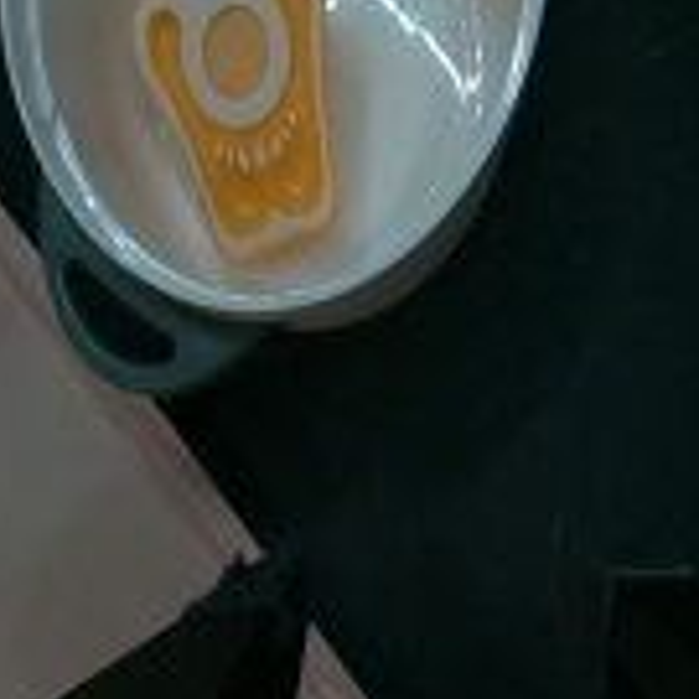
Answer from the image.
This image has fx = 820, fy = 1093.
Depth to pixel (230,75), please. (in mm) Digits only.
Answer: 202
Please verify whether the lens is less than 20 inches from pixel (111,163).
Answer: yes
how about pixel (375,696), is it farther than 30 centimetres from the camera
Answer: no
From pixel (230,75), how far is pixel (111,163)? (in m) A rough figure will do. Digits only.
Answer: 0.03
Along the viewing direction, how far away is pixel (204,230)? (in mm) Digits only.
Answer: 210
